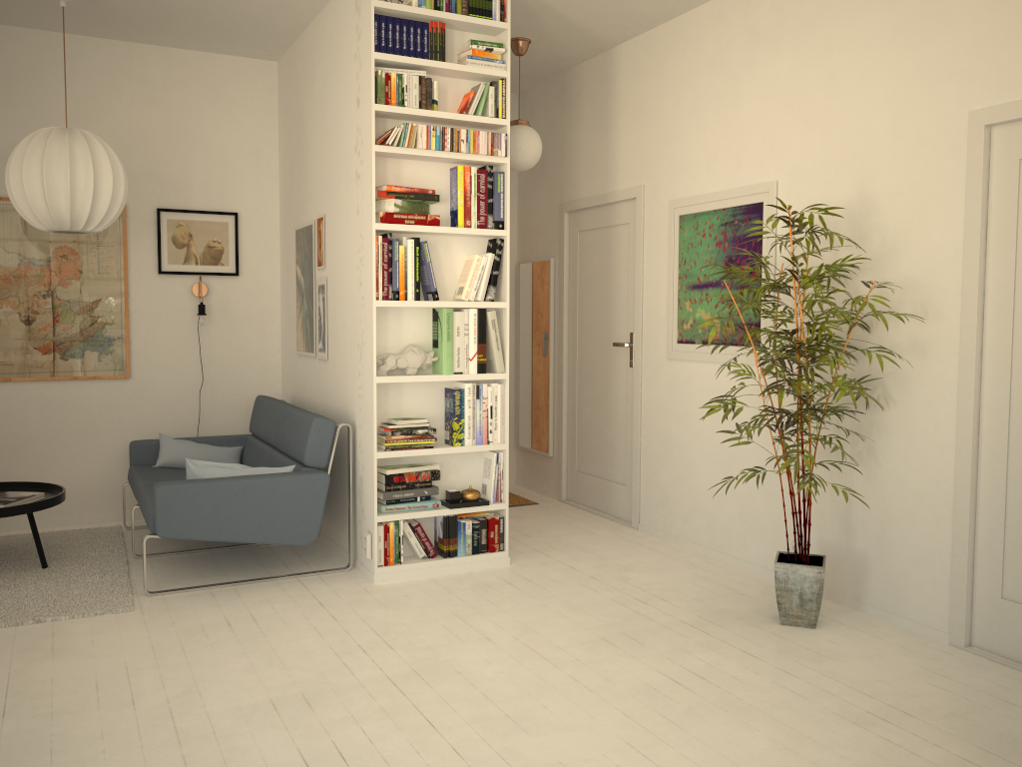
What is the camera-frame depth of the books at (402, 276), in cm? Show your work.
Opposite edges: (402, 244), (402, 300)
True size across the line of sight ≈ 26.9 cm
Size in the image = 300 - 244 = 56 px
Focal length ≈ 890 px
Depth = focal length · true size / size in the image = 890 · 26.9 / 56 = 427.5 cm
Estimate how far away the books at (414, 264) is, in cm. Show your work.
Opposite edges: (413, 237), (413, 300)
True size across the line of sight ≈ 30.1 cm
Size in the image = 300 - 237 = 63 px
Depth = focal length · true size / size in the image = 890 · 30.1 / 63 = 425.2 cm
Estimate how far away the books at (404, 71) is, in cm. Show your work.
Opposite edges: (376, 69), (426, 73)
True size across the line of sight ≈ 23.9 cm
Size in the image = √((426 - 376)² + (73 - 69)²) = 50 px
Depth = focal length · true size / size in the image = 890 · 23.9 / 50 = 425.4 cm
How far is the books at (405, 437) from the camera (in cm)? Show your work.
Opposite edges: (377, 435), (435, 437)
True size across the line of sight ≈ 28.0 cm
Size in the image = √((435 - 377)² + (437 - 435)²) = 58 px
Depth = focal length · true size / size in the image = 890 · 28.0 / 58 = 429.7 cm
